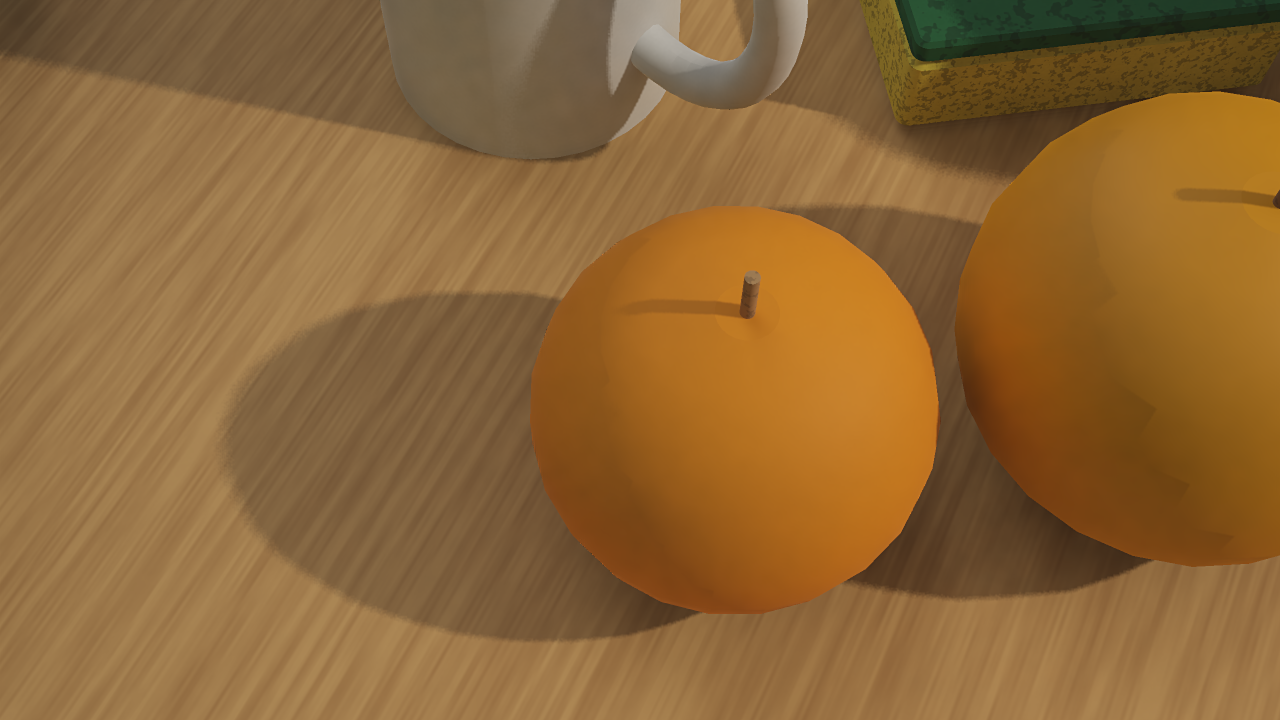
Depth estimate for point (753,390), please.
22.5 centimeters

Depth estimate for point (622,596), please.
27.6 centimeters

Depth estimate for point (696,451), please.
22.5 centimeters

